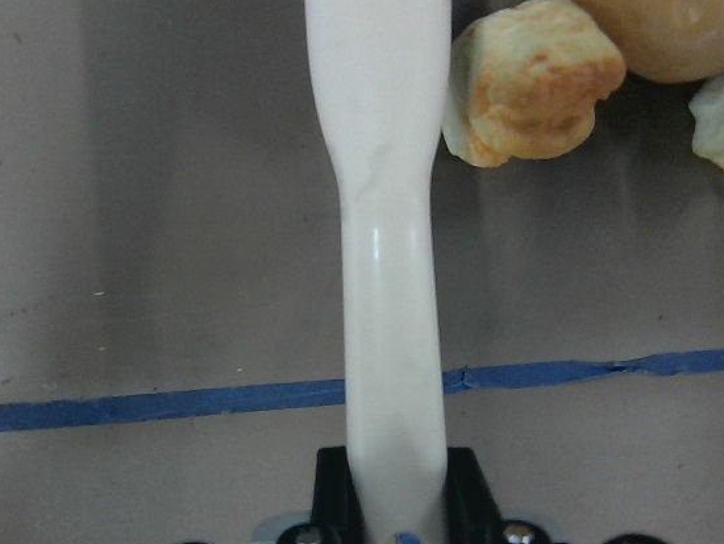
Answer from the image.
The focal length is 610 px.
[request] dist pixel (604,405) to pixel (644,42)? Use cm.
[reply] 14.4 centimetres.
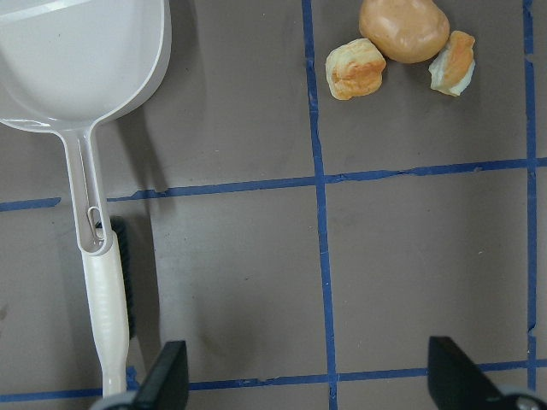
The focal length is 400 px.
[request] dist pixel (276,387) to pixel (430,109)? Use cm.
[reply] 37.0 centimetres.
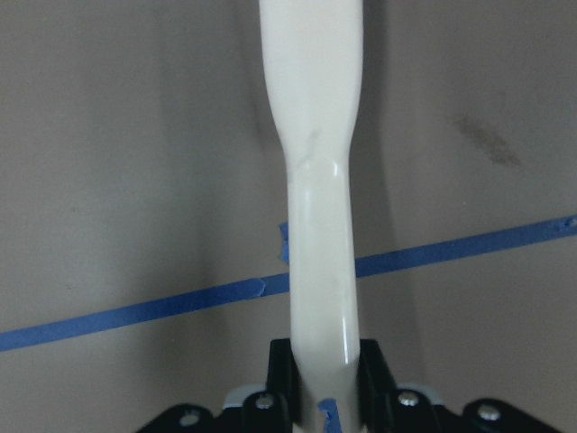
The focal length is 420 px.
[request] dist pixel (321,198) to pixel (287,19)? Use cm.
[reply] 6.6 centimetres.
